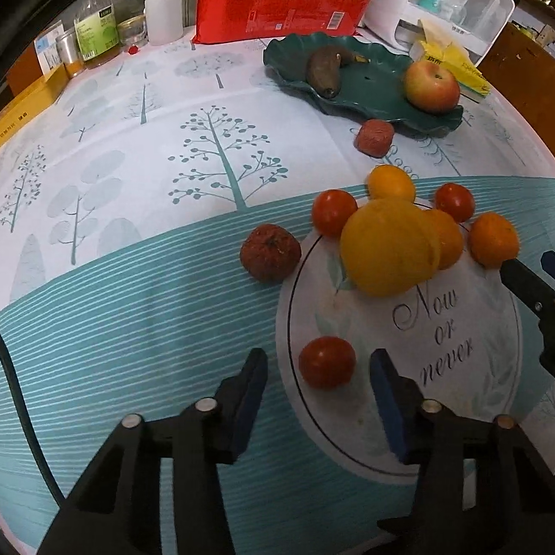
[request] Need the farther of the round printed mat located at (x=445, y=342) and the big yellow citrus from the camera.
[reply] round printed mat
[request] Give me the width of the small red tomato, please. Give it in centimeters. Roughly is fine. Digits only.
[reply] 3
[request] For my lab report, what is the width of the wrinkled dark red fruit? Give it in centimeters. Roughly is fine. Digits only.
[reply] 3
[request] What distance is the small red tomato from the camera at? Give it in centimeters. Roughly is fine. Digits only.
[reply] 12
